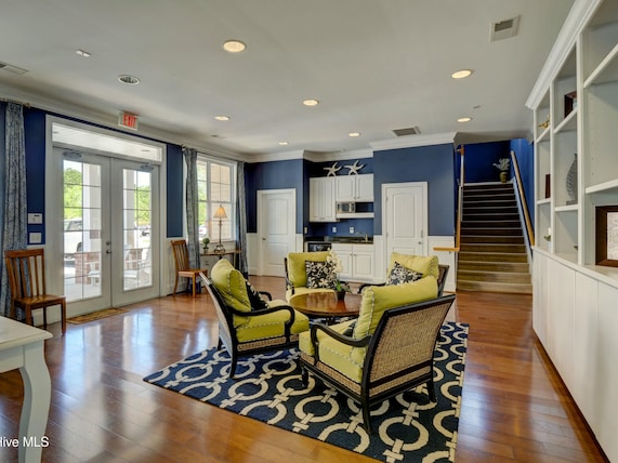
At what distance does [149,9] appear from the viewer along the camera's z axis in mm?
2492

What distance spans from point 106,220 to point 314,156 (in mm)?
4705

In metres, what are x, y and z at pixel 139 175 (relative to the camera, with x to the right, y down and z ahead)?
(-2.85, -0.93, 5.69)

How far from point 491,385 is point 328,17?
125 inches

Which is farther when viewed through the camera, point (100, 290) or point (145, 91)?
point (100, 290)

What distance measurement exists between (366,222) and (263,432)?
20.6 ft

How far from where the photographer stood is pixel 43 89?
3.97 meters

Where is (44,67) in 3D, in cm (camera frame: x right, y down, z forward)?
(-267, -166, 340)

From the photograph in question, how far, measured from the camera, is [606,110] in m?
2.40

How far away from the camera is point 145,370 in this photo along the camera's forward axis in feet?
9.94

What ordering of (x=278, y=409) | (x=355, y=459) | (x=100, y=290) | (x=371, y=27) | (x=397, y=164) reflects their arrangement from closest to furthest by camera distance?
(x=355, y=459) → (x=278, y=409) → (x=371, y=27) → (x=100, y=290) → (x=397, y=164)

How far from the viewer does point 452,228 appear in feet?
21.4

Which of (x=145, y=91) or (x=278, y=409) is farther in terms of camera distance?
(x=145, y=91)

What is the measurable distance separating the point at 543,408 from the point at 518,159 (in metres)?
7.32

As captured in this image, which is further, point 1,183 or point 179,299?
point 179,299

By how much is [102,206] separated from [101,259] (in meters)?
0.80

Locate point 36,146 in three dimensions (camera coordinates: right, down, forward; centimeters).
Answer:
(-342, -107, 422)

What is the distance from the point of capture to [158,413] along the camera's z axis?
235 cm

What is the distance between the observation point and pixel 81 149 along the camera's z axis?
4798 mm

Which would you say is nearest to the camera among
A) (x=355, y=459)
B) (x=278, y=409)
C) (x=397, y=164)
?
(x=355, y=459)

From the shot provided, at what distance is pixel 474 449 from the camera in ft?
6.71

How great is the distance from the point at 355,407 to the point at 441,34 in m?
3.05

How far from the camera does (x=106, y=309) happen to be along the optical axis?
16.8ft
